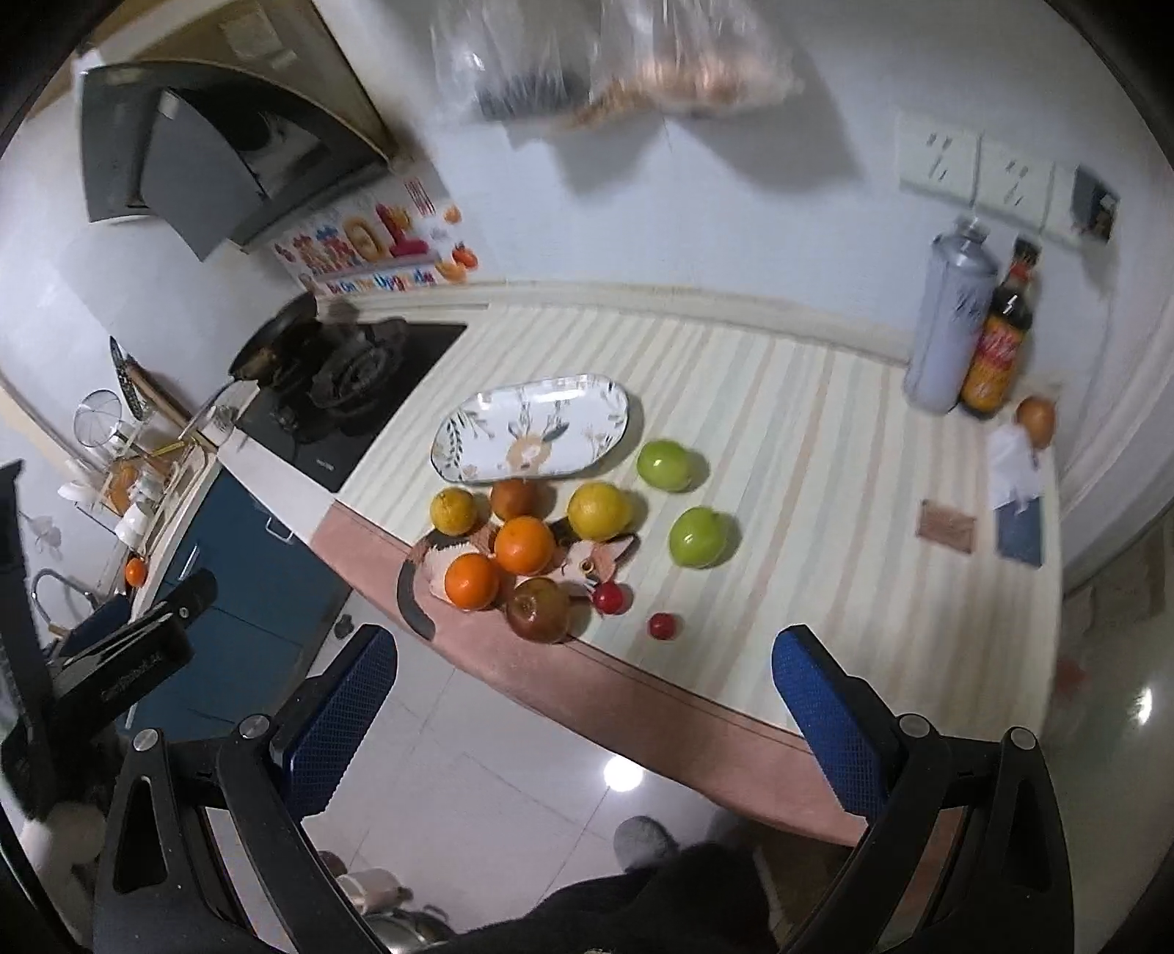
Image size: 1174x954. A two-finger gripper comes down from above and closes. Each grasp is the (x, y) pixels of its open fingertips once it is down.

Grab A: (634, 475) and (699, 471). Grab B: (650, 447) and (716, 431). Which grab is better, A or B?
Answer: A

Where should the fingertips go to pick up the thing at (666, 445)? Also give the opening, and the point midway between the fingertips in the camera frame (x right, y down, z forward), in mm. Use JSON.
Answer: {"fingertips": [[632, 481], [701, 464]], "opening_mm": 79, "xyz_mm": [91, -28, 489]}

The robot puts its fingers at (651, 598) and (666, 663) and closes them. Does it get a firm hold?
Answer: Yes

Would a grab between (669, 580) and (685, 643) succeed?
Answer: No

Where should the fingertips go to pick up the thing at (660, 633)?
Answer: [[640, 641], [684, 616]]

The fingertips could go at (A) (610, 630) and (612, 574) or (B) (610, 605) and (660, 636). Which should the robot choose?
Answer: A

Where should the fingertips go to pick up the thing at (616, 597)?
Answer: [[608, 625], [612, 579]]

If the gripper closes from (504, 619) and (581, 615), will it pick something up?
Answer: Yes

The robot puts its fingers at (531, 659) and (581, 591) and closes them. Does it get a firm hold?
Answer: No

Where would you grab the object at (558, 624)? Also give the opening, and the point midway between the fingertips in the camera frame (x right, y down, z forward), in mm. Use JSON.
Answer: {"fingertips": [[516, 646], [567, 580]], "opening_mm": 84, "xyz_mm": [-41, 114, 440]}

